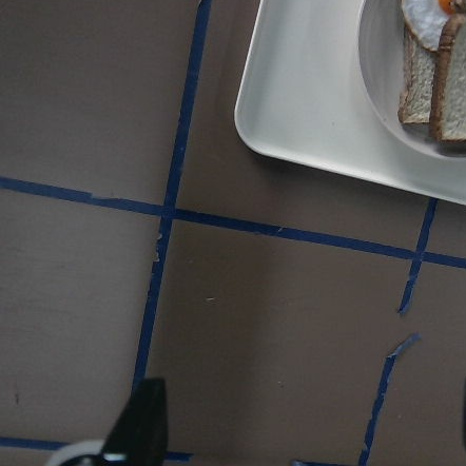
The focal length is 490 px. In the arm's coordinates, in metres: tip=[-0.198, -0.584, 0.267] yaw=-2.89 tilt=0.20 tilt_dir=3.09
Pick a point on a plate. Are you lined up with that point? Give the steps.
Plate: pixel (306, 112)
Spot straight below the gripper: (229, 227)
Offset right in the picture ≈ 0.070 m
Offset up in the picture ≈ 0.100 m
Picture right, in the arm's axes = (cos(yaw), sin(yaw)) = (cos(-2.89), sin(-2.89)) = (-0.969, -0.249)
Picture up, in the arm's axes = (-sin(yaw), cos(yaw)) = (0.249, -0.969)
Move = offset right × picture right + offset up × picture up = 0.070 × (-0.969, -0.249) + 0.100 × (0.249, -0.969) = (-0.043, -0.114) m
Goal = tip + move = (-0.198, -0.584) + (-0.043, -0.114) = (-0.241, -0.698) m
Length of the move = √((-0.043)² + (-0.114)²) = 0.122 m
Lined up (within 0.02 m)? 0.122 ≥ 0.02, so no
